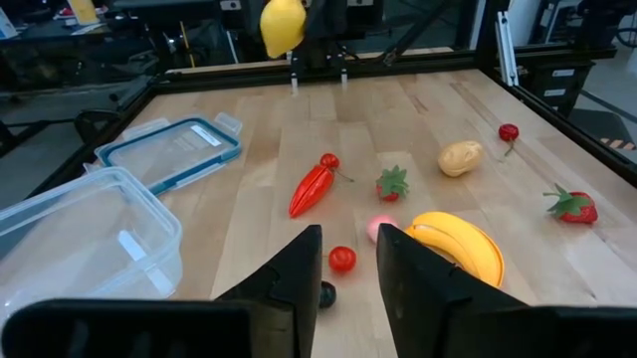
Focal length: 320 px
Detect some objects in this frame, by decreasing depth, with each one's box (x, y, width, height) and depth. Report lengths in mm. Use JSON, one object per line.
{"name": "clear container lid", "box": [97, 113, 145, 82], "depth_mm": 486}
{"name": "red strawberry", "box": [499, 123, 21, 33], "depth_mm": 458}
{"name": "red cherry tomato", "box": [320, 153, 19, 16], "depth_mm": 422}
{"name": "brown potato", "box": [438, 141, 46, 36], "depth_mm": 390}
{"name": "red chili pepper", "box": [289, 165, 45, 53], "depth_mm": 381}
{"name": "red strawberry", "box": [376, 165, 32, 37], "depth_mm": 364}
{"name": "clear plastic container", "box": [0, 168, 182, 155], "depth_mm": 363}
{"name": "red strawberry", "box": [543, 184, 55, 40], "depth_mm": 318}
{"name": "red cherry tomato", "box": [328, 247, 28, 25], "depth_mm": 293}
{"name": "yellow banana", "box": [405, 212, 100, 75], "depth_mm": 276}

